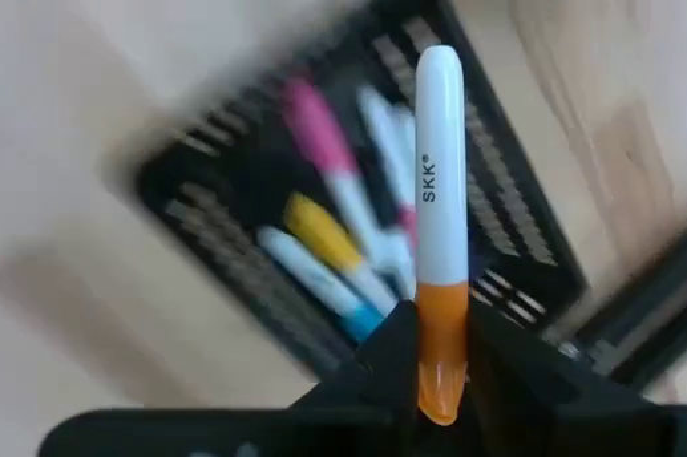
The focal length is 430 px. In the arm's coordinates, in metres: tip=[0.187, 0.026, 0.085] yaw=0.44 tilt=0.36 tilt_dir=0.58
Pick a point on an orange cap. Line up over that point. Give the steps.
Orange cap: at (443, 326)
Where the gripper would land: (353, 224)
Offset right in the picture ≈ -0.006 m, after correcting for the viewing angle (in raw pixels, the point is right of the landing spot)
Offset up in the picture ≈ 0.004 m
Picture right, in the arm's axes = (cos(yaw), sin(yaw)) = (cos(0.44), sin(0.44)) = (0.905, 0.426)
Picture up, in the arm's axes = (-sin(yaw), cos(yaw)) = (-0.426, 0.905)
Move = offset right × picture right + offset up × picture up = -0.006 × (0.905, 0.426) + 0.004 × (-0.426, 0.905) = (-0.007, 0.001) m
Goal = tip + move = (0.187, 0.026) + (-0.007, 0.001) = (0.180, 0.027) m
Length of the move = √((-0.007)² + 0.001²) = 0.007 m
Lined up already (within 0.02 m)? 0.007 < 0.02, so yes
